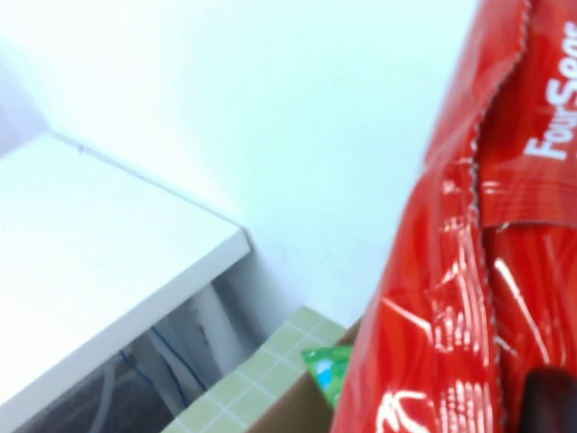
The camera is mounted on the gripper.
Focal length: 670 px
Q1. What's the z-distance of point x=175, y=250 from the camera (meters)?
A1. 0.785 m.

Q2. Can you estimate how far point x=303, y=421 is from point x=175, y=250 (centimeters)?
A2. 35.6 cm.

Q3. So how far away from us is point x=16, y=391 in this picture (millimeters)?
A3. 667 mm.

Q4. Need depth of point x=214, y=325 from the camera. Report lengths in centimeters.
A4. 87.2 cm.

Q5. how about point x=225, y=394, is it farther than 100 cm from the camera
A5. No.

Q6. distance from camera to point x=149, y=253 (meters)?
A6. 0.792 m.

